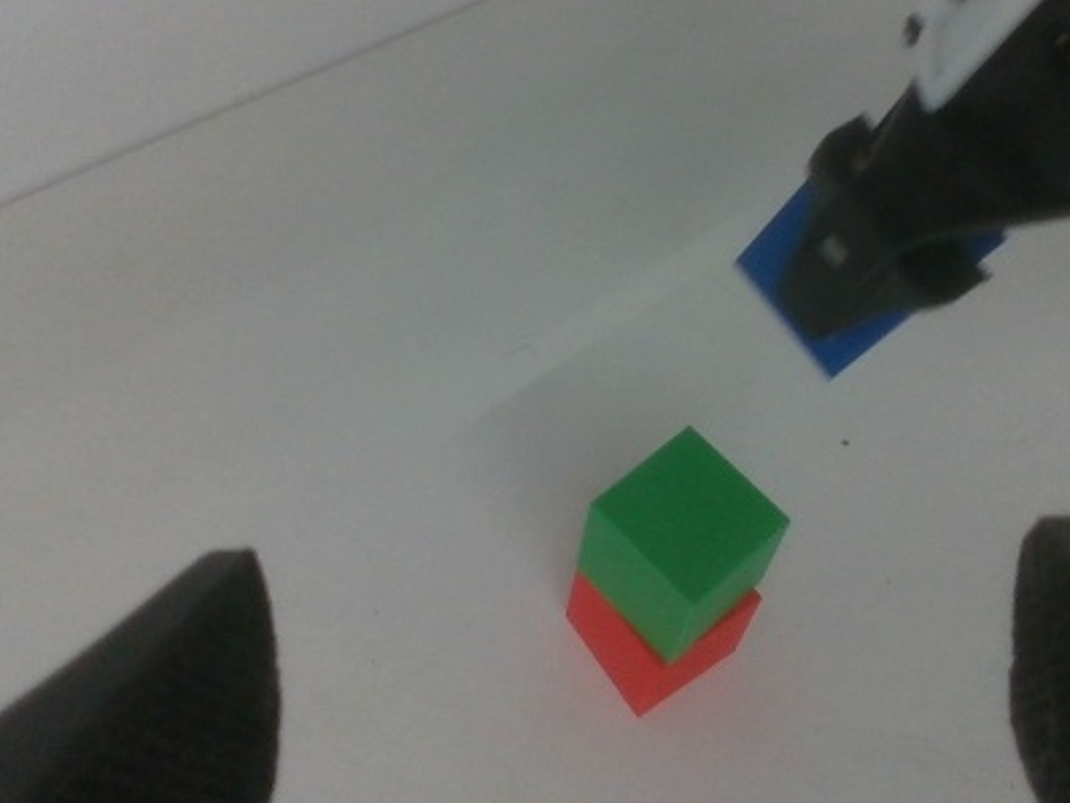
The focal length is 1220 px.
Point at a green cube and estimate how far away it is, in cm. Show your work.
Location: (685, 529)
Opposite edges: (613, 604), (743, 474)
Size in pixels = sqrt((743 - 613)^2 + (604 - 474)^2) = 184 px
Actual size: about 6.6 cm
Distance = focal length * actual size / size in pixels = 1220 * 6.6 / 184 = 43.8 cm
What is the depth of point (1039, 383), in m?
0.59
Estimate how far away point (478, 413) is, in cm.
55.3
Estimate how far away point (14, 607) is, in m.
0.48
